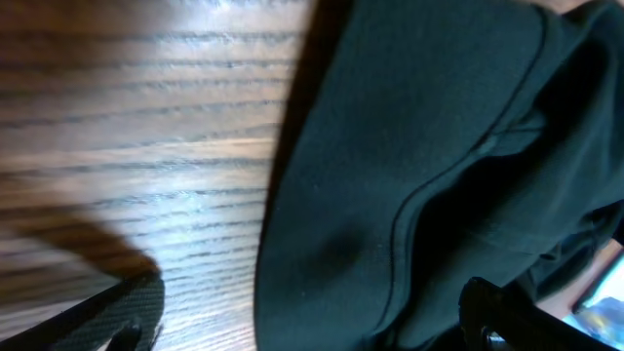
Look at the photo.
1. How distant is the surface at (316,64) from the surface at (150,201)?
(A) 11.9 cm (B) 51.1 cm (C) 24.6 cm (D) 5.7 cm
D
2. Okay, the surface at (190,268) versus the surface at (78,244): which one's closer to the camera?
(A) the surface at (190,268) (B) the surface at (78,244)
B
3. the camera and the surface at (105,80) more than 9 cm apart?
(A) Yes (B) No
B
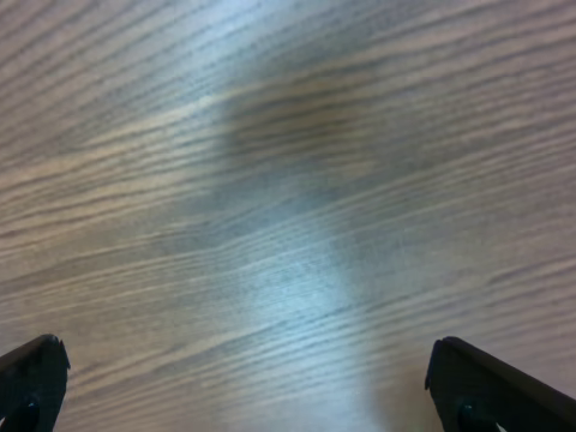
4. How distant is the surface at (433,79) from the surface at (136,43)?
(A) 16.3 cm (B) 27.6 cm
A
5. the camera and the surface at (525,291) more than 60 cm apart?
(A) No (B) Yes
A
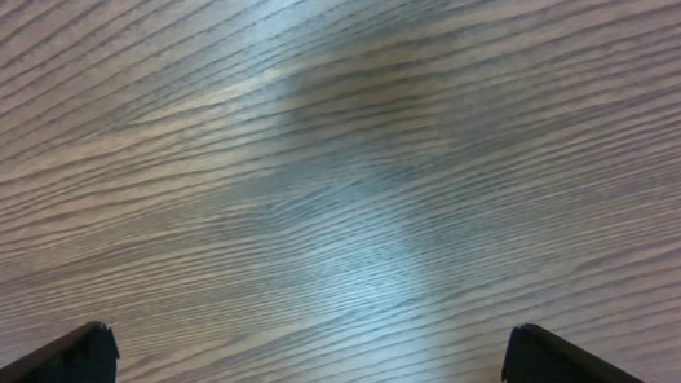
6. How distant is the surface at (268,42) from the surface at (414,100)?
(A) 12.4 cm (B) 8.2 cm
B
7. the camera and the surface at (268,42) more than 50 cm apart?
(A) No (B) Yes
A
